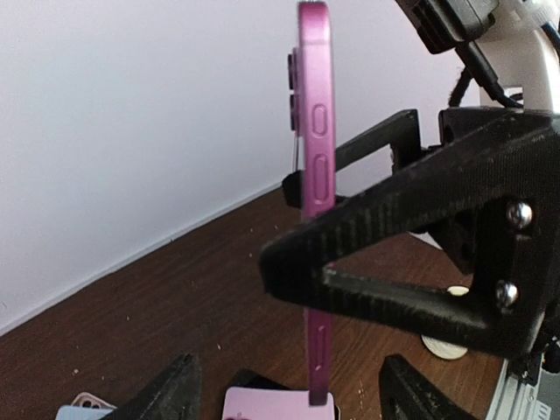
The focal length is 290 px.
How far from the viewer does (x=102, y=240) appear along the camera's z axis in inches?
20.78

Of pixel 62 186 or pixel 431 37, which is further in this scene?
pixel 62 186

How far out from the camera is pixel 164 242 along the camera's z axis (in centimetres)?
63.0

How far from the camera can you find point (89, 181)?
18.35 inches

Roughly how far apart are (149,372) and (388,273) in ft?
1.598

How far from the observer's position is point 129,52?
423mm

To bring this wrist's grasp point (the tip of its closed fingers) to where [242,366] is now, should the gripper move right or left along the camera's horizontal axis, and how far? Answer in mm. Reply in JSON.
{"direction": "left", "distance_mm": 69}

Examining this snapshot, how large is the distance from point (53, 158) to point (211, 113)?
0.350m

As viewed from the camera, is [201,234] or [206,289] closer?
[206,289]

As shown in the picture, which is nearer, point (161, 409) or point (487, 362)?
point (161, 409)

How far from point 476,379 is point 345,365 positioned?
0.232 m

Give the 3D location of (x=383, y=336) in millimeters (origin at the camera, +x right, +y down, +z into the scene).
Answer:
(163, 199, 456)

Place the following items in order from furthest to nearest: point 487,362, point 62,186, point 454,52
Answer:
point 454,52, point 62,186, point 487,362

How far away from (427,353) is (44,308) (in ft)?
2.390

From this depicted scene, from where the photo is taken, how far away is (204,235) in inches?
25.99

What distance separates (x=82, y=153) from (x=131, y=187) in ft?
0.425

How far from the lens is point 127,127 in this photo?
48.5cm

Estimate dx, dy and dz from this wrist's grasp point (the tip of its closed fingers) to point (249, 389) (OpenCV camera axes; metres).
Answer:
(-0.053, 0.178, 0.258)

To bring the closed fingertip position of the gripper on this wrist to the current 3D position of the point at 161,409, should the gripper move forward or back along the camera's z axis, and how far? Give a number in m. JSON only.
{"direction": "back", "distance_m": 0.031}

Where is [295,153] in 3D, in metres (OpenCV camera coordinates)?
(0.023, -0.205, 0.907)

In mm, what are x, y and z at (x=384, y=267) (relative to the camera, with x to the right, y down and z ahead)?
(205, 102, 598)

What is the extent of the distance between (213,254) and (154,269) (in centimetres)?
13.0

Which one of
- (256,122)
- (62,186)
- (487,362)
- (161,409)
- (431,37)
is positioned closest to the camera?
(161,409)

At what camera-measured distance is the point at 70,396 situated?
31.1cm

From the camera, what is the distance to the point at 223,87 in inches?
24.08

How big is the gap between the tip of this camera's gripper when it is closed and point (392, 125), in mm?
110

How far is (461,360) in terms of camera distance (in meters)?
0.405
